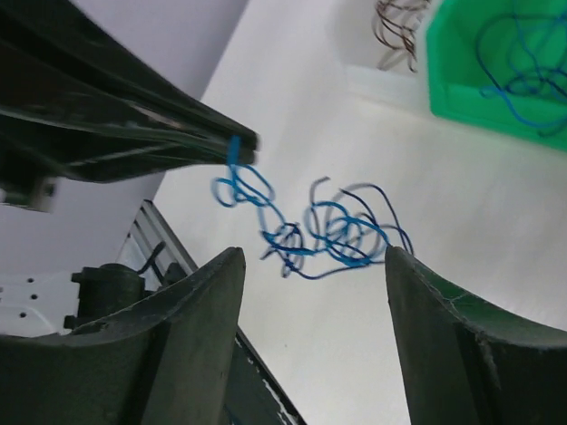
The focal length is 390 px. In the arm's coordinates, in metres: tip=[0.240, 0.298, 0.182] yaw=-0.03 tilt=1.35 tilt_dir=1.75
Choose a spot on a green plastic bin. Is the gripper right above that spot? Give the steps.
Green plastic bin: at (458, 80)
Where the gripper would land: (487, 303)
Error right in the image ≈ 0.018 m, after correcting for the viewing angle (in raw pixels, the point is left of the landing spot)
Error up in the image ≈ 0.160 m
Image right, in the arm's axes = (cos(yaw), sin(yaw)) = (cos(-0.03), sin(-0.03)) = (1.000, -0.030)
Image up, in the arm's axes = (-sin(yaw), cos(yaw)) = (0.030, 1.000)
Move = error right * image right + error up * image up = 0.018 * (1.000, -0.030) + 0.160 * (0.030, 1.000) = (0.023, 0.159) m
Target = tip + move = (0.240, 0.298) + (0.023, 0.159) = (0.263, 0.457) m
Distance to move = sqrt(0.023^2 + 0.159^2) = 0.161 m
Lined up (within 0.02 m)? 0.161 >= 0.02, so no
